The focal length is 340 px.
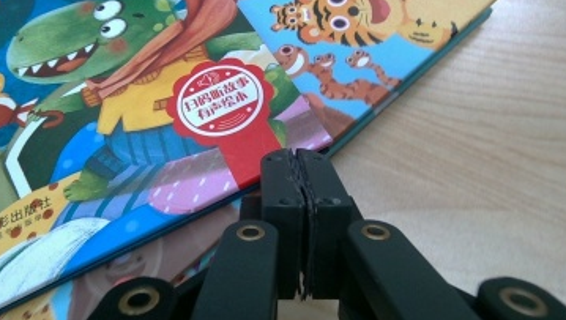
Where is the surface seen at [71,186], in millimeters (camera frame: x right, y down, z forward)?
(-66, 8, 103)

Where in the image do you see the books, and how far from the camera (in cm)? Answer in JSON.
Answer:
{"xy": [349, 57], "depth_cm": 13.5}

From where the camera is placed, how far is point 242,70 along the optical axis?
0.13 metres

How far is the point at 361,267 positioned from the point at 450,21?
121 millimetres

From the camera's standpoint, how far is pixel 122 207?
10.8 centimetres

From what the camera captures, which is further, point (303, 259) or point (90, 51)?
point (90, 51)

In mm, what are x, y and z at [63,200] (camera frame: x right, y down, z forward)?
(-72, 14, 109)

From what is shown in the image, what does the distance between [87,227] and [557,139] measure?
161mm

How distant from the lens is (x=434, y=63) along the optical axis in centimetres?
14.2

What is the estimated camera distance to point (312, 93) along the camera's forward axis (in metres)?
0.13

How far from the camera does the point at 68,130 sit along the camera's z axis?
0.11 m

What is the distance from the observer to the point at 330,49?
13.8 cm

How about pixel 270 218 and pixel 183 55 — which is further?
pixel 183 55

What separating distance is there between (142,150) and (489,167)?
12.0 cm

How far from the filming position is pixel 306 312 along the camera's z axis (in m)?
0.11

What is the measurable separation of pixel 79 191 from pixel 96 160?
0.053 feet

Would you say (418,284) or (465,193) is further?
(465,193)

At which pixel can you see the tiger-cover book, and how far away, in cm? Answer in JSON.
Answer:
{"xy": [357, 22], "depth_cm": 14.3}

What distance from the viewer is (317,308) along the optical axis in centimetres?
10.7
